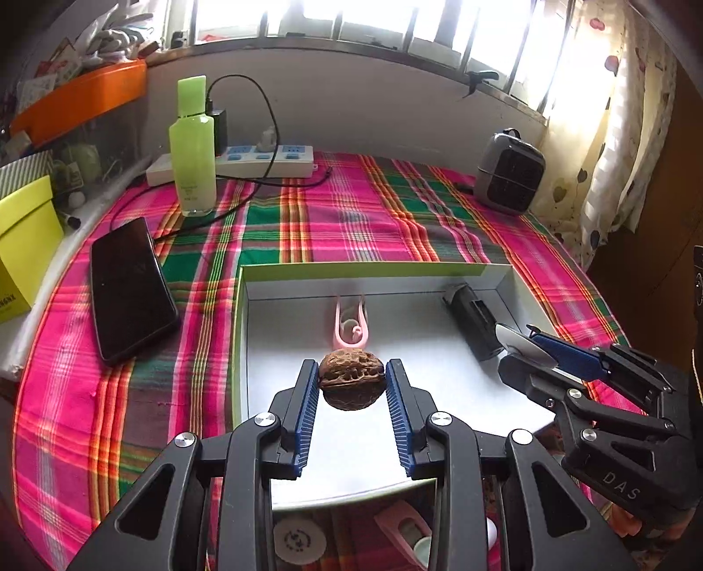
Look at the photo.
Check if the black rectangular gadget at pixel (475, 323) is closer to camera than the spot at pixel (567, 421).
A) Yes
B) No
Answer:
B
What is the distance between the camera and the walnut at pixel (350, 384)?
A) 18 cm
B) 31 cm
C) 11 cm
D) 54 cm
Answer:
C
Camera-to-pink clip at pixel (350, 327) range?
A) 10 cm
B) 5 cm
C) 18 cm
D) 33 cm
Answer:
C
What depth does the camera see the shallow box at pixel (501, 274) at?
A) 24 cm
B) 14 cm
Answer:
A
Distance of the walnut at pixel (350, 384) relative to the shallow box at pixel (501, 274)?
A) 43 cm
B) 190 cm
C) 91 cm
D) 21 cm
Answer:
D
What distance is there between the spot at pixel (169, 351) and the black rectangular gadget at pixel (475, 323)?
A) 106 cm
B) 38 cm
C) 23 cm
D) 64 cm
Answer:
C
